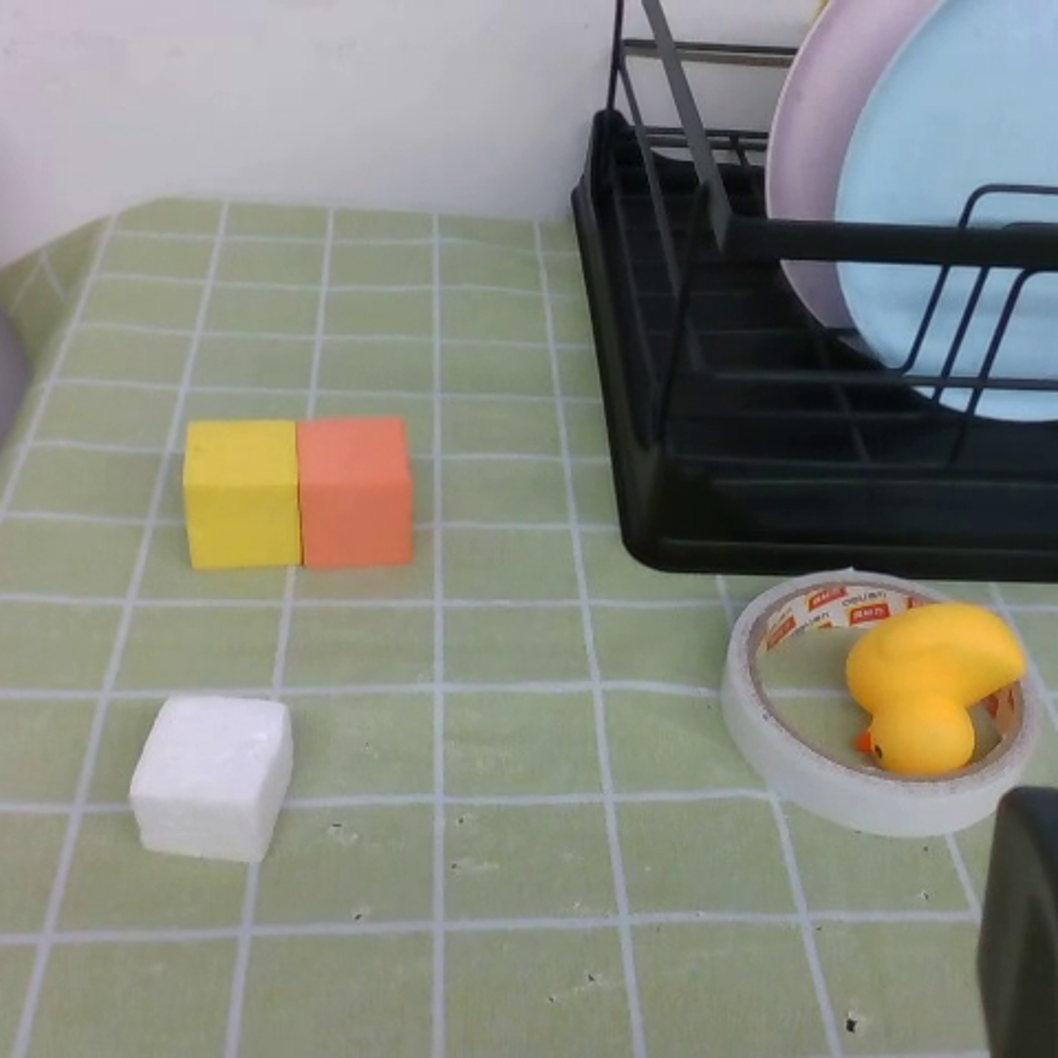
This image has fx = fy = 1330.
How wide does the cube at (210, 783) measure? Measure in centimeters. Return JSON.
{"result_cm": 4.0}
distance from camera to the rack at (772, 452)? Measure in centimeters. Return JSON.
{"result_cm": 49.8}
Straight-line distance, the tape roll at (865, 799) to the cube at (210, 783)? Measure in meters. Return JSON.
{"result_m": 0.180}
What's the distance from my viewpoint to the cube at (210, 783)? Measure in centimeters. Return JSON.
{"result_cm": 34.9}
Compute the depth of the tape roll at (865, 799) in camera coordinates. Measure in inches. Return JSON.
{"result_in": 14.9}
